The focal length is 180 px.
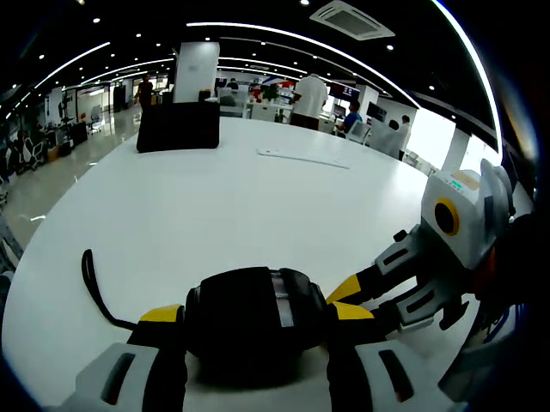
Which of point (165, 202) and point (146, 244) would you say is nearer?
point (146, 244)

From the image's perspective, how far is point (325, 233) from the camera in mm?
237

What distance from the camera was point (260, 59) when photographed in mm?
4548

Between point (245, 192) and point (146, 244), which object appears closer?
point (146, 244)

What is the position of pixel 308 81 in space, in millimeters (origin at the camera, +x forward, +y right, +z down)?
(2152, 643, -2030)

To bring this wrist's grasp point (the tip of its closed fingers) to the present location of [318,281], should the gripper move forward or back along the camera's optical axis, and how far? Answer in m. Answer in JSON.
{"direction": "forward", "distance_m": 0.062}

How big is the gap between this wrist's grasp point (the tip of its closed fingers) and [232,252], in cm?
8.7

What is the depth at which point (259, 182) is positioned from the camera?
0.313 meters

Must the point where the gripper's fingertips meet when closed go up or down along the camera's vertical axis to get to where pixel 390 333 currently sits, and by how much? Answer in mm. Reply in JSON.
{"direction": "down", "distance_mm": 67}

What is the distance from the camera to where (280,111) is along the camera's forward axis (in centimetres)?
291.6

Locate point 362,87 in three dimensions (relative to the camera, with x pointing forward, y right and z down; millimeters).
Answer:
(4635, 3409, -4539)

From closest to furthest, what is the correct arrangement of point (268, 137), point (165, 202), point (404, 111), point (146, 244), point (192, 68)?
point (146, 244), point (165, 202), point (268, 137), point (192, 68), point (404, 111)

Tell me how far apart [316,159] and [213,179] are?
29.1 cm

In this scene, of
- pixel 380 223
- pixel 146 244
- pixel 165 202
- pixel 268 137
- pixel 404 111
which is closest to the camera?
pixel 146 244

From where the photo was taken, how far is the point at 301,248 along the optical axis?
211 millimetres

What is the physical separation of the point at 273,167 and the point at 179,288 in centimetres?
29.3

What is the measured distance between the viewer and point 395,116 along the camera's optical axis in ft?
15.043

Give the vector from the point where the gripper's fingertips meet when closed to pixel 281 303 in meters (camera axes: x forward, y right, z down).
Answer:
(-0.045, 0.003, -0.021)

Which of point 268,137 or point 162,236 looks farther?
point 268,137

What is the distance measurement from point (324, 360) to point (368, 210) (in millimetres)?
272

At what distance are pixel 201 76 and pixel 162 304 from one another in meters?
5.172

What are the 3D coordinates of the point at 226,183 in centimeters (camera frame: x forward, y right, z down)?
(29.4, -6.6, -5.3)

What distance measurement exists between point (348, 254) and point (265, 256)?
107 millimetres

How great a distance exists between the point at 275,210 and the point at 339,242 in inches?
3.94

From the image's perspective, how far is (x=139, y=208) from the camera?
0.215 meters

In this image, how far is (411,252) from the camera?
12.7 centimetres

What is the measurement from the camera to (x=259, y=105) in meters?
2.691
